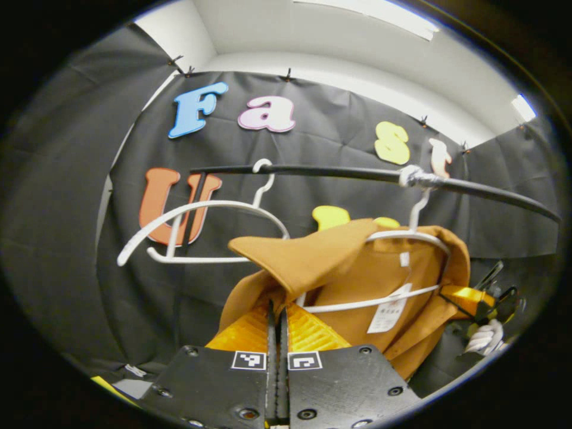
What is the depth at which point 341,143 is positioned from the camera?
636 millimetres

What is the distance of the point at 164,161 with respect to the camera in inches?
22.37

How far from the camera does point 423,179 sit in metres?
0.173

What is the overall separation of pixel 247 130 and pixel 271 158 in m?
0.160

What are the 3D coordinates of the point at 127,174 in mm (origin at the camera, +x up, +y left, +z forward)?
(180, 601, 523)

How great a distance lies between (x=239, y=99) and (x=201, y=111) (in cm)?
15.8

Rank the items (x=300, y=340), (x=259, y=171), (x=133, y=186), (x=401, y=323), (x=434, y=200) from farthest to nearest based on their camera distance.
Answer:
(x=434, y=200) > (x=133, y=186) > (x=259, y=171) > (x=401, y=323) > (x=300, y=340)

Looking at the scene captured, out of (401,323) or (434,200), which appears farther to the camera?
(434,200)

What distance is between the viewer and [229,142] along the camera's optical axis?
0.605 metres

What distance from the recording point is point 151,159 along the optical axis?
55.5 cm

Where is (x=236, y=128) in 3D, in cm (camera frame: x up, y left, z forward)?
(35.4, 17.7, 61.2)

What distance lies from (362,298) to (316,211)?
0.428 meters

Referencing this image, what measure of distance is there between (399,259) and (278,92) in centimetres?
80.4

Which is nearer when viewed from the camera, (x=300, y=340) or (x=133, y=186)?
(x=300, y=340)

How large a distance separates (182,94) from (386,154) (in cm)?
90.3

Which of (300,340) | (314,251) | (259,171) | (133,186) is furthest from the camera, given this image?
(133,186)

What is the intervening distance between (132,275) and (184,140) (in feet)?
2.012

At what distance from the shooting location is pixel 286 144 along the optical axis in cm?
62.1

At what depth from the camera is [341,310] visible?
16.0 cm

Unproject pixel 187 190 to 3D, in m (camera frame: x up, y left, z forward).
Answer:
(0.093, 0.325, 0.571)

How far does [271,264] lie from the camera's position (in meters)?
0.116

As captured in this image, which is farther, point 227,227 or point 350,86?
point 350,86

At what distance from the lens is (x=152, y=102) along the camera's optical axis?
53.3cm
